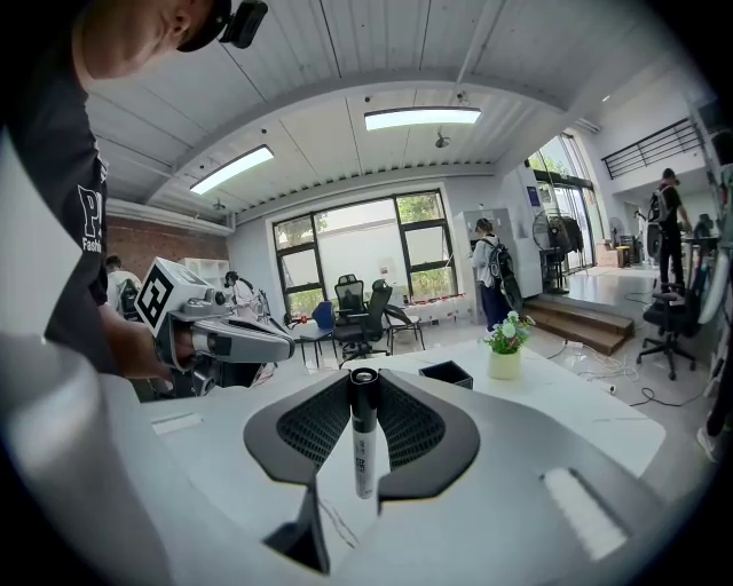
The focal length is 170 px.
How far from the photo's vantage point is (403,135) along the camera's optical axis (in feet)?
6.143

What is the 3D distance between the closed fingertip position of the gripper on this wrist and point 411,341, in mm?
2611

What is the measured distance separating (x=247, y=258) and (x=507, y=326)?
162.86 inches

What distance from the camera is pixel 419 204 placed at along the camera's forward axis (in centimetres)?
318.7

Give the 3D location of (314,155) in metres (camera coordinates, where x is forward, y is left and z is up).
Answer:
(2.019, 0.734, 1.850)

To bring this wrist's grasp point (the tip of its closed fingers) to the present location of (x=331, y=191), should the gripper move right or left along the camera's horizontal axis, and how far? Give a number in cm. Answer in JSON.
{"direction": "left", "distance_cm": 63.9}

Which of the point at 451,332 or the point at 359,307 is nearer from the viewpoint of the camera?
the point at 451,332

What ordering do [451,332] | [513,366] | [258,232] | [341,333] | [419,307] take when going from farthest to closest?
[258,232] → [419,307] → [451,332] → [341,333] → [513,366]

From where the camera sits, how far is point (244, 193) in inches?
96.69

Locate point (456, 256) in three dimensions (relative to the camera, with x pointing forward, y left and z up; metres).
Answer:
(3.055, -1.708, 0.575)

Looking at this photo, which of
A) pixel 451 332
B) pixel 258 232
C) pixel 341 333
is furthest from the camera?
pixel 258 232

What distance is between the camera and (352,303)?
9.764 feet

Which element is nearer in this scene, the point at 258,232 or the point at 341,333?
the point at 341,333

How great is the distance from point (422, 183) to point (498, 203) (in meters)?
1.643

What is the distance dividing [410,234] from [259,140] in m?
2.833

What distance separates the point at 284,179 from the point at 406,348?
128.76 inches

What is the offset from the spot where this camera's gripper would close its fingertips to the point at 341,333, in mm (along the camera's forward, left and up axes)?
(1917, 294, -509)

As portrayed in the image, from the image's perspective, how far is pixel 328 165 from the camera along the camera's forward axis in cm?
233.7

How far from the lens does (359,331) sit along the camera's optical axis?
200.1 cm

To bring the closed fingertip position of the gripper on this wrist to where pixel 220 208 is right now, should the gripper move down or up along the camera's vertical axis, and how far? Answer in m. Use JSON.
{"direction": "up", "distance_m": 1.240}

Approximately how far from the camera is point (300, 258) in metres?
3.444

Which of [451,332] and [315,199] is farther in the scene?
[315,199]

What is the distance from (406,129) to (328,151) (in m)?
1.090

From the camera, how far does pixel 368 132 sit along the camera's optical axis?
5.741 feet

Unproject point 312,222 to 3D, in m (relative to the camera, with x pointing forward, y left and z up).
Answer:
(3.311, 1.115, 1.315)

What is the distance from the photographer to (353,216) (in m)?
3.279

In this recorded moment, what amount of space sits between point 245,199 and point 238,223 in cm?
71.5
